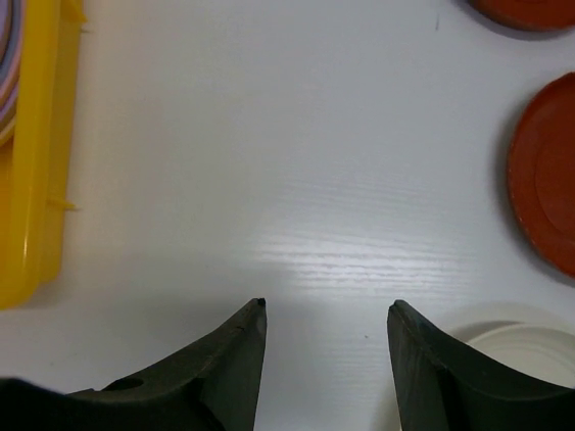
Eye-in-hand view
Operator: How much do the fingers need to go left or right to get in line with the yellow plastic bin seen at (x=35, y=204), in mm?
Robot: Left by 151 mm
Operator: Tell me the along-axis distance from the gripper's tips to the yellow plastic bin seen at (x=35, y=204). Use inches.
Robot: 2.8 in
